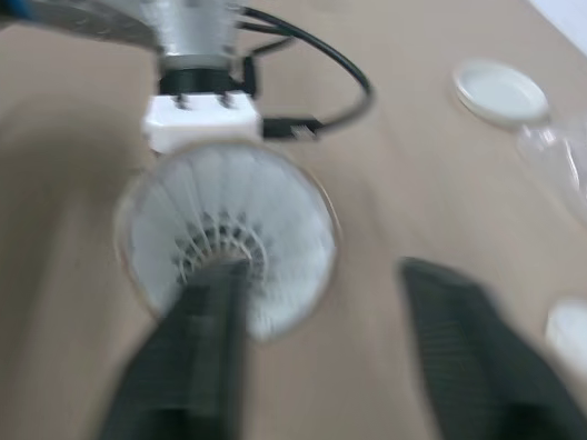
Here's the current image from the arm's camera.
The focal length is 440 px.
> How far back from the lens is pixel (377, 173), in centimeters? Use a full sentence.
From where the picture was taken, pixel (377, 173) is about 38.2 centimeters away.
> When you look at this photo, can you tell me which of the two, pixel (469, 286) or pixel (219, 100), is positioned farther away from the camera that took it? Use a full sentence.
Depth comparison of pixel (469, 286) and pixel (219, 100): the farther is pixel (219, 100).
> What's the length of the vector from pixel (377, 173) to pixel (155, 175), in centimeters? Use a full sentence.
Taking depth into account, pixel (377, 173) and pixel (155, 175) are 25.3 centimeters apart.
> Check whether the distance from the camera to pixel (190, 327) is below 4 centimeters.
No
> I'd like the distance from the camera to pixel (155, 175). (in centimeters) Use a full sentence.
The estimated depth of pixel (155, 175) from the camera is 16.5 centimeters.
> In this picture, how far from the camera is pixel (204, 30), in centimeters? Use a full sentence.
Pixel (204, 30) has a depth from the camera of 24.1 centimeters.
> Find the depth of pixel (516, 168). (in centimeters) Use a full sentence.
The distance from the camera to pixel (516, 168) is 43.1 centimeters.
